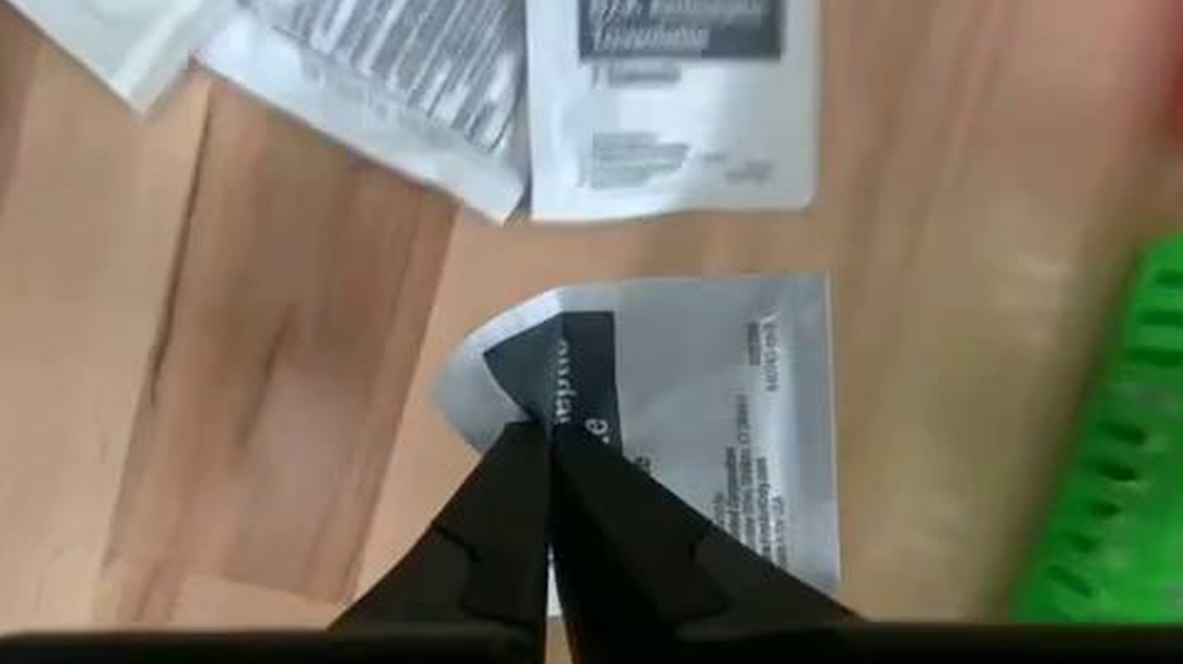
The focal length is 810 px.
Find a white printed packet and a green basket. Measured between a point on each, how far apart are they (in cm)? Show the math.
White printed packet: pixel (675, 28), depth: about 13.3 cm
Green basket: pixel (1115, 573), depth: about 13.8 cm
Difference across the image: about 12.1 cm
Depth difference = 13.8 - 13.3 = 0.5 cm
Straight-line distance = sqrt(difference across the image^2 + depth difference^2) = sqrt(12.1^2 + 0.5^2) = 12.1 cm
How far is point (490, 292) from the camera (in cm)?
13.8
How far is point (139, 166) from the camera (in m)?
0.129
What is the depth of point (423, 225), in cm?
13.5
